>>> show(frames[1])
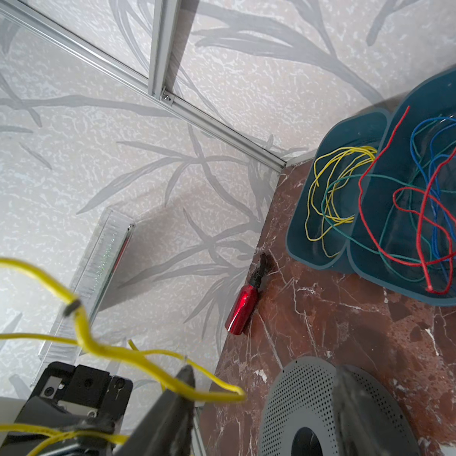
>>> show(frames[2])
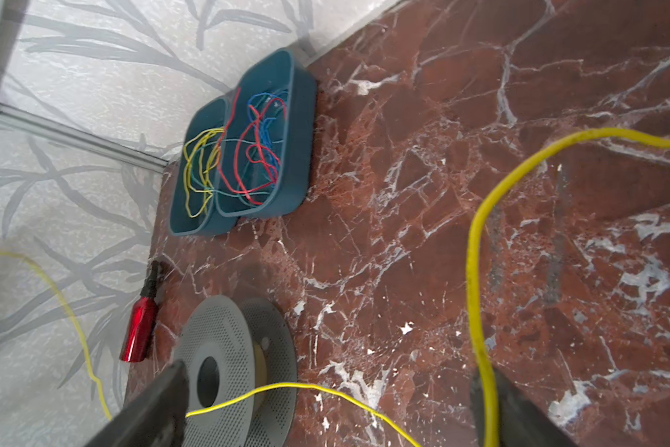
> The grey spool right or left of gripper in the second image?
Left
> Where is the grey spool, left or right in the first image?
Right
